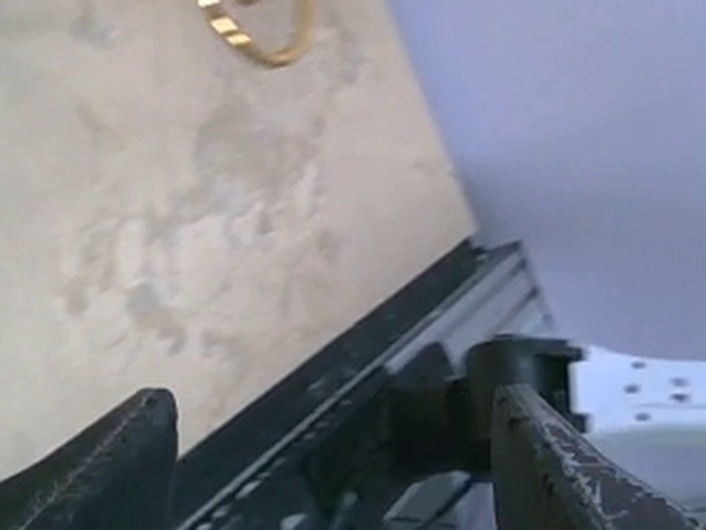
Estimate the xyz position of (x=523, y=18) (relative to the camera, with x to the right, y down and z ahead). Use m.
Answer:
(0.151, -0.218, 0.842)

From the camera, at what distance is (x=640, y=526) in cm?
8.9

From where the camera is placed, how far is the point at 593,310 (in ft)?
3.01

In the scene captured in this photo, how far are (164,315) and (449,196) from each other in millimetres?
370

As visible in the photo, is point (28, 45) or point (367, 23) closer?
point (28, 45)

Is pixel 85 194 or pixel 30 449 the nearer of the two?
pixel 30 449

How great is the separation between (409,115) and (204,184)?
0.925ft

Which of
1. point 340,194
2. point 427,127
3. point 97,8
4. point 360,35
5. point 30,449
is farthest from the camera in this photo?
point 427,127

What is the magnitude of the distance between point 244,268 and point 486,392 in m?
0.18

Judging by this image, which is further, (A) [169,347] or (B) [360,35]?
(B) [360,35]

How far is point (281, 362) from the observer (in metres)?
0.64

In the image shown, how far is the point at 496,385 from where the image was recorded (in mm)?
605

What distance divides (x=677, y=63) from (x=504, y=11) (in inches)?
6.27

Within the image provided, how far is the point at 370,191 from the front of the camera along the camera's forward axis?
76.8 cm

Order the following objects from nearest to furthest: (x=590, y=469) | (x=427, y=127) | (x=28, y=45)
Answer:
(x=590, y=469), (x=28, y=45), (x=427, y=127)

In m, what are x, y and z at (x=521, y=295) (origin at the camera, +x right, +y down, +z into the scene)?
(0.162, 0.029, 0.921)

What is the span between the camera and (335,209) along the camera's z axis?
2.381ft

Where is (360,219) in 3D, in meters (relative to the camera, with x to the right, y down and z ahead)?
(0.006, -0.036, 0.750)

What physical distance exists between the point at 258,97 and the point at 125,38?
0.392ft

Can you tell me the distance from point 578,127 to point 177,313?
0.44m

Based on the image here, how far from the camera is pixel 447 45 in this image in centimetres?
88.8

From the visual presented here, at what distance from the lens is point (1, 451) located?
46.6cm

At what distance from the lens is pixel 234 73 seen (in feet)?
2.20
